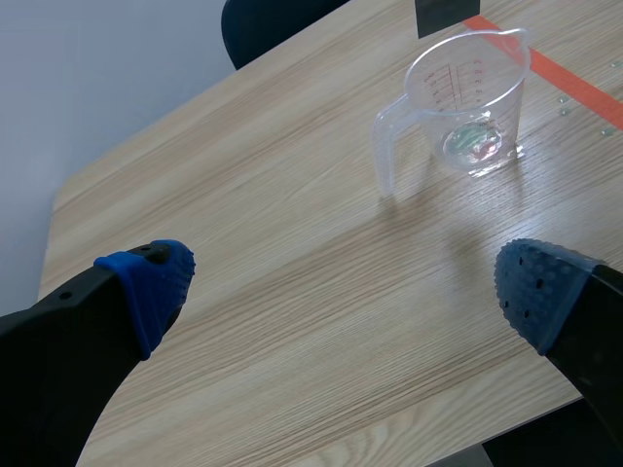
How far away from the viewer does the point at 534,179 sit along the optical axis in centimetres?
31.8

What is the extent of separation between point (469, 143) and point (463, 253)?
9.0 centimetres

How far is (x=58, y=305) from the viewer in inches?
2.79

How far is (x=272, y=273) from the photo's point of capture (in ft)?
1.232

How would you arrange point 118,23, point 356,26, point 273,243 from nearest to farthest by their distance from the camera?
point 273,243 → point 356,26 → point 118,23

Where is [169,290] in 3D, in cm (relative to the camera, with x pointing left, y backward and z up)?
(3.7, -9.8, -1.3)

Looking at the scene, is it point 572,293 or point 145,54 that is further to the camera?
point 145,54

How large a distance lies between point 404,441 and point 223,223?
0.291m

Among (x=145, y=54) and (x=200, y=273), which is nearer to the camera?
(x=200, y=273)

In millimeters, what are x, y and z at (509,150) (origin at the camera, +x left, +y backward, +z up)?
(-172, -336, 80)

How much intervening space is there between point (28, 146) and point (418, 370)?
667 millimetres

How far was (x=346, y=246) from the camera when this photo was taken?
14.10 inches

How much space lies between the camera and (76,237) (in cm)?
54.3

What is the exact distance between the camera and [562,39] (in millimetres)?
385

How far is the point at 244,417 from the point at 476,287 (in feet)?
0.696

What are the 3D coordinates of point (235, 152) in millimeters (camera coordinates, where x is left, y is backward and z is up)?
(105, -502, 117)

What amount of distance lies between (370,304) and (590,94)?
0.894 ft

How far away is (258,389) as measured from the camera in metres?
0.319

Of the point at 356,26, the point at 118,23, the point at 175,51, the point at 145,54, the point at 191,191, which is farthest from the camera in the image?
the point at 175,51

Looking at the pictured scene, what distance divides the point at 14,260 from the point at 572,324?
710 millimetres

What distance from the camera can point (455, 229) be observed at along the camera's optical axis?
32.4cm

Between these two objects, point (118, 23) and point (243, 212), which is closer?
point (243, 212)

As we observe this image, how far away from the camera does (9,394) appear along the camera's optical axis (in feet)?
0.198
